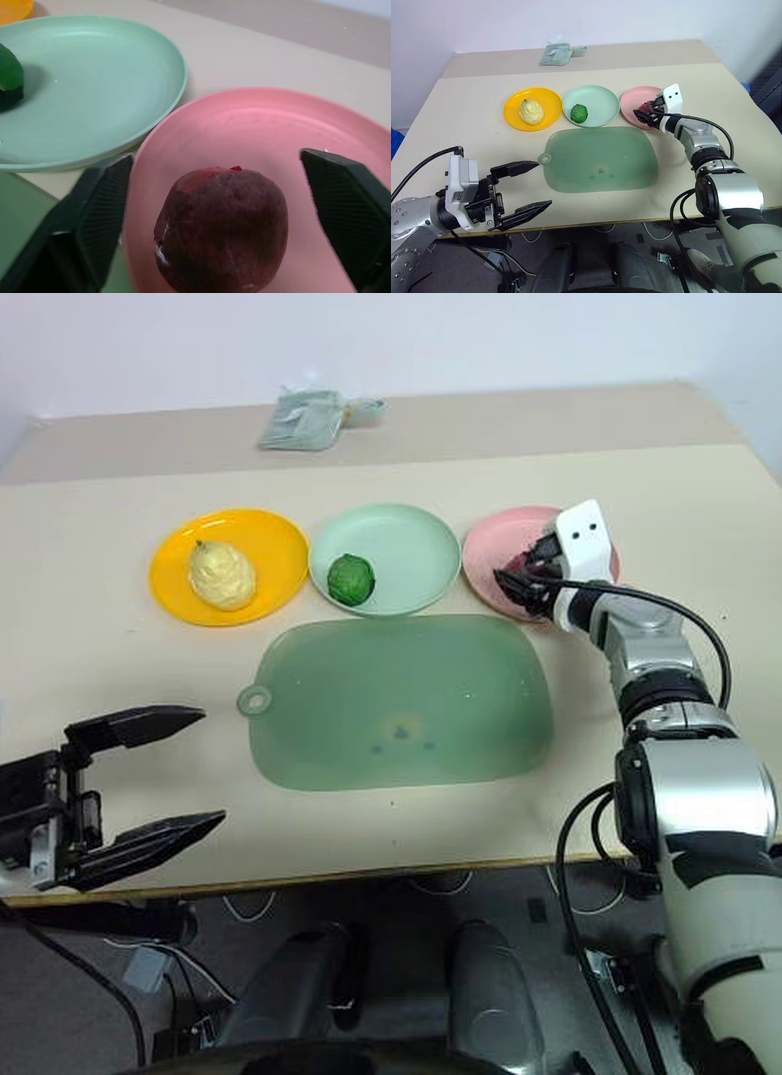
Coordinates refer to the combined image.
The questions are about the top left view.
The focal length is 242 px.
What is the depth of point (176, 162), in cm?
16.0
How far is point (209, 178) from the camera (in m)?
0.10
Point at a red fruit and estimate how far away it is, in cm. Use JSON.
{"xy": [222, 229], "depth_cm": 8.7}
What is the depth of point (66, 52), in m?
0.24
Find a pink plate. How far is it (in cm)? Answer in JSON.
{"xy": [293, 133], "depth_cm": 19.2}
